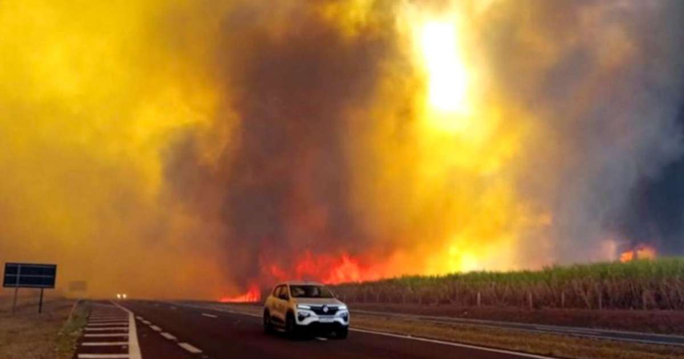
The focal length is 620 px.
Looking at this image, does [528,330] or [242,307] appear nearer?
[528,330]

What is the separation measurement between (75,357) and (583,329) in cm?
2380

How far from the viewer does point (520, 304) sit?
45.5 m

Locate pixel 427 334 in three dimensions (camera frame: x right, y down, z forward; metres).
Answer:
(3.52, 6.35, 25.50)

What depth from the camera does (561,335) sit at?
82.1 feet

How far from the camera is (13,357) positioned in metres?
16.3

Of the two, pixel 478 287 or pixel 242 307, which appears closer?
pixel 478 287

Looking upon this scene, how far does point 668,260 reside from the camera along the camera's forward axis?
39.1 meters

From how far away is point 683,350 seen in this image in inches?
747

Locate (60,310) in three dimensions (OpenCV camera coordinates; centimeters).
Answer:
(-2779, 1295, 6122)

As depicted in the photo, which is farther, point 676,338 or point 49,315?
point 49,315

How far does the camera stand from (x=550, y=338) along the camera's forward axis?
915 inches

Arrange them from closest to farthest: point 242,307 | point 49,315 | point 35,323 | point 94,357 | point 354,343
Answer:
point 94,357 < point 354,343 < point 35,323 < point 49,315 < point 242,307

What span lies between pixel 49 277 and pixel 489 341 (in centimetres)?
4427

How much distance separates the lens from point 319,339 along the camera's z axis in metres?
22.7

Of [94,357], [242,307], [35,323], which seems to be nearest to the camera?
[94,357]

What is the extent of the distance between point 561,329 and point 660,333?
455 centimetres

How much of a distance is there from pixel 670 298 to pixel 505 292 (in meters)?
14.2

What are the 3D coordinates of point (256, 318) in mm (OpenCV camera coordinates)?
(-5301, 8612, 38375)

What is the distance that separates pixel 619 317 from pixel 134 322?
26.8 meters

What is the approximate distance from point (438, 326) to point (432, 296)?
26748mm

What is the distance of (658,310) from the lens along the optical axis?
113 ft

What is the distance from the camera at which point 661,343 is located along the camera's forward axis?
21.9 m
